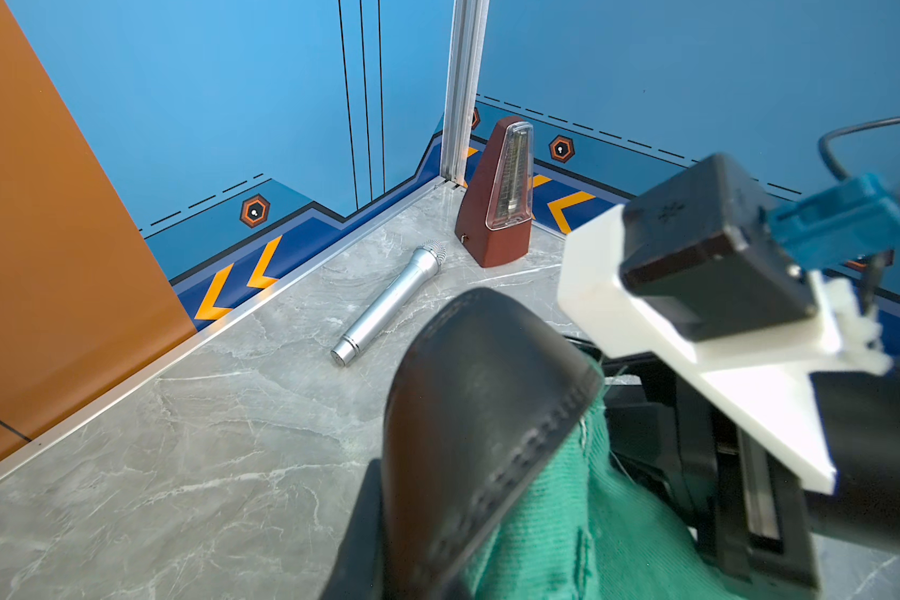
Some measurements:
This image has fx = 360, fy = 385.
Sideways, where's the silver microphone at (389, 307) compared to the fingertips? -> 10 millimetres to the left
What is the projected distance from the fingertips to the silver microphone at (389, 307) along the approach direction? -> 362 millimetres
